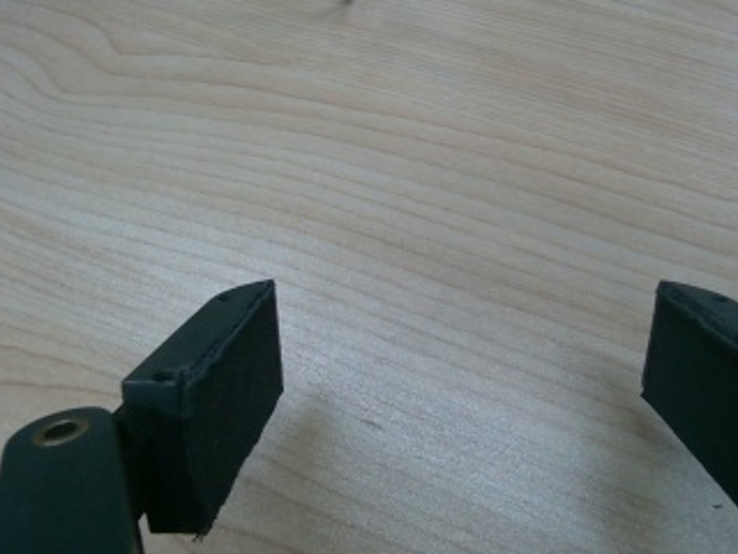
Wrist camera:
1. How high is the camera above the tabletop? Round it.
The lens's height over the tabletop is 11 cm.
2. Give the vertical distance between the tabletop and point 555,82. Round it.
Relative to the tabletop, the height of point 555,82 is 0 cm.
